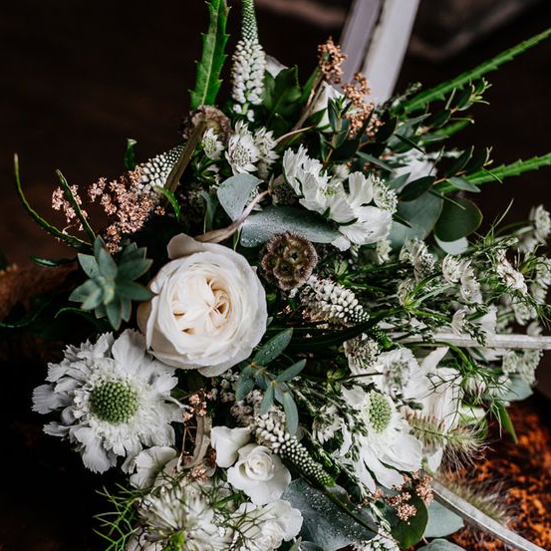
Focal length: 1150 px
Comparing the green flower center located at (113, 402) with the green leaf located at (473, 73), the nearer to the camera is the green flower center.
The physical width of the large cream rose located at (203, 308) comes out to 2.5 in.
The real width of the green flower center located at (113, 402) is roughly 1.0 in.
